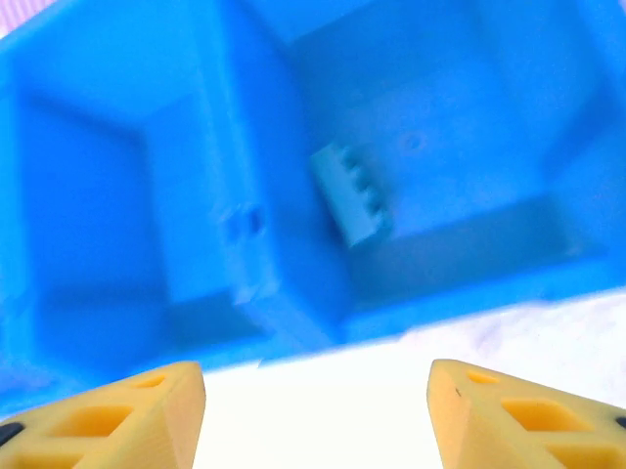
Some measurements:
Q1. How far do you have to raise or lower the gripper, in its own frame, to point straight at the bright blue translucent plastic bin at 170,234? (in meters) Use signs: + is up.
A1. -0.067

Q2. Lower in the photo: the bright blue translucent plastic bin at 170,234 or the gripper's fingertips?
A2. the gripper's fingertips

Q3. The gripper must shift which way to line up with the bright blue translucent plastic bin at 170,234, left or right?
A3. left

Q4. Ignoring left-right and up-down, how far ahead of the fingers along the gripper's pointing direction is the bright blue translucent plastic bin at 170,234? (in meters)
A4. 0.218

